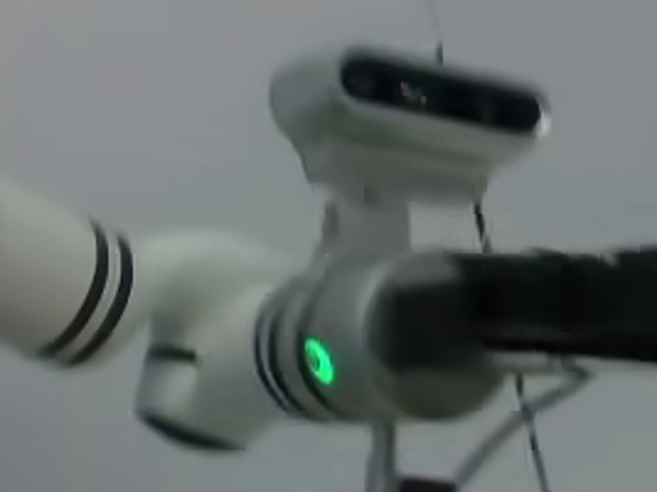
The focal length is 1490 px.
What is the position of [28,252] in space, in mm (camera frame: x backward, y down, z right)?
(-575, 3, -113)

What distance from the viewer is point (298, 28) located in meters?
0.820

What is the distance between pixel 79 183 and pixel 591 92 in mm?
284

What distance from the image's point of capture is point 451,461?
0.840m

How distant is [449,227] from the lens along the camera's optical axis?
2.714ft

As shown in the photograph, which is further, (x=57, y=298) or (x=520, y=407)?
(x=520, y=407)

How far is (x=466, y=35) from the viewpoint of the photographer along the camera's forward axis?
819 mm

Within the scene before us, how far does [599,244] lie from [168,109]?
248 millimetres

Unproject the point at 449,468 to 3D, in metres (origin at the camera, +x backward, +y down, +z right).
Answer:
(-0.841, 0.127, 0.069)

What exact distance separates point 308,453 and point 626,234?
217 millimetres

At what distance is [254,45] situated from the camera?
0.822m

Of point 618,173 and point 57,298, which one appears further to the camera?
point 618,173

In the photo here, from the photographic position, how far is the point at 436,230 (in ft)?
2.715

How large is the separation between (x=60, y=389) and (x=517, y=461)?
10.28 inches

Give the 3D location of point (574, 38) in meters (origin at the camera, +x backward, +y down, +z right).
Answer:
(-0.818, -0.113, 0.134)

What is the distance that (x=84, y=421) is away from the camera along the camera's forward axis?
0.843 meters

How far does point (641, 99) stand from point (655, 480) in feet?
0.708

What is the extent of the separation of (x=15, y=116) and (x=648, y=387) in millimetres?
379

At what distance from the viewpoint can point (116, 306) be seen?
23.42 inches

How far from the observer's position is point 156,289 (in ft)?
1.975
